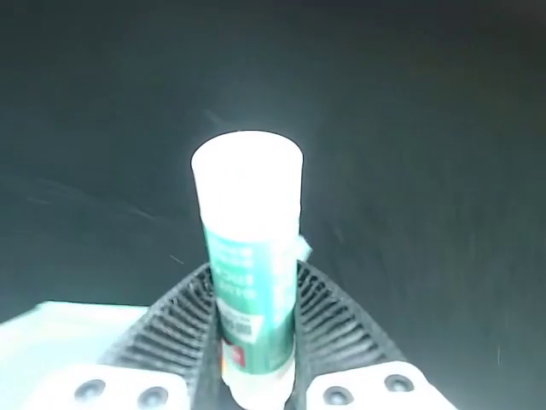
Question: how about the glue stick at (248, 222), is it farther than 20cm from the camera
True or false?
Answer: False

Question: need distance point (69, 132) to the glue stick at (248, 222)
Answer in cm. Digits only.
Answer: 33.4

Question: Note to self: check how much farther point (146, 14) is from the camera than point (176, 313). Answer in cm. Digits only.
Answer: 26.2

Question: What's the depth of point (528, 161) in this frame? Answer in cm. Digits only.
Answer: 30.1

